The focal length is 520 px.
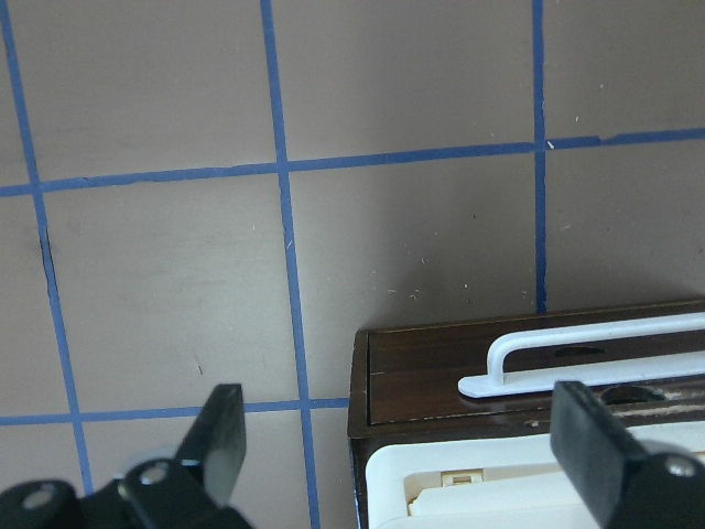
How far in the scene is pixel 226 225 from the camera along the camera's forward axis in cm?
49.7

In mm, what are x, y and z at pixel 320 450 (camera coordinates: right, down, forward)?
(-43, 193, 533)

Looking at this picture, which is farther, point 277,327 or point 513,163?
point 277,327

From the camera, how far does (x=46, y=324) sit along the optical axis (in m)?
0.518

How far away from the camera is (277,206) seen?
493 mm

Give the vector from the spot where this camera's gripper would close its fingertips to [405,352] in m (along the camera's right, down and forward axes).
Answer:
(0.026, 0.037, 0.278)

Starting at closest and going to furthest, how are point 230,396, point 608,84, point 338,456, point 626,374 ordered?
point 230,396 → point 626,374 → point 608,84 → point 338,456

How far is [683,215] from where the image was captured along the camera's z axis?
1.584 feet

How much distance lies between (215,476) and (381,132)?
0.403 m

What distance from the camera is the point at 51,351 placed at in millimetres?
523

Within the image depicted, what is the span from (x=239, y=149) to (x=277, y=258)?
109 millimetres

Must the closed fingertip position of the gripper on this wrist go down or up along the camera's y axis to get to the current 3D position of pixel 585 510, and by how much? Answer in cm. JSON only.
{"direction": "down", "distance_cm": 7.4}

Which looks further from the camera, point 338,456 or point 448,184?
point 338,456

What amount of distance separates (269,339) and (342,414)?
0.352 feet

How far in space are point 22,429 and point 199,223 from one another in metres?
0.295

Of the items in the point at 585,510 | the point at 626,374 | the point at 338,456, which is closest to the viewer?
the point at 585,510

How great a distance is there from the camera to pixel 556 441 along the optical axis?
13.9cm

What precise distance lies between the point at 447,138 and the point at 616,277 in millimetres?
210

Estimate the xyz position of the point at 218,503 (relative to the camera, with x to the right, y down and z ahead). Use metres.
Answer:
(-0.028, 0.047, 0.101)

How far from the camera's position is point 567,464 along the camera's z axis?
13.2 centimetres

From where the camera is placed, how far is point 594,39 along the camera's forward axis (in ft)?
1.506

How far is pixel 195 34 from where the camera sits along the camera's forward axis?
1.536 feet

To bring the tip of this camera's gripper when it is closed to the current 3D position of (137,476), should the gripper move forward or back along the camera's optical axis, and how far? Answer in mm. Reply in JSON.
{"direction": "back", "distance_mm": 62}

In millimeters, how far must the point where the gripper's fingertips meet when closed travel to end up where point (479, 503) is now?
126

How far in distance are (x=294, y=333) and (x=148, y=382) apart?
16.1cm

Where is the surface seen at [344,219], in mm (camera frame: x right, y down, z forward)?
(-17, -41, 493)

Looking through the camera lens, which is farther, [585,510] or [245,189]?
[245,189]
